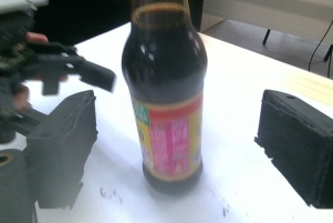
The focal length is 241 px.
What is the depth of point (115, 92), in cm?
40.8
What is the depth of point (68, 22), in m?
1.00
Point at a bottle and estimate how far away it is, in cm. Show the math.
Pixel: (165, 95)
Opposite edges: (122, 70), (206, 69)
Size in pixels = sqrt((206 - 122)**2 + (70 - 69)**2) = 84 px
Actual size ~ 6.0 cm
Distance = focal length * actual size / size in pixels = 241 * 6.0 / 84 = 17.2 cm
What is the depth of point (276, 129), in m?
0.09
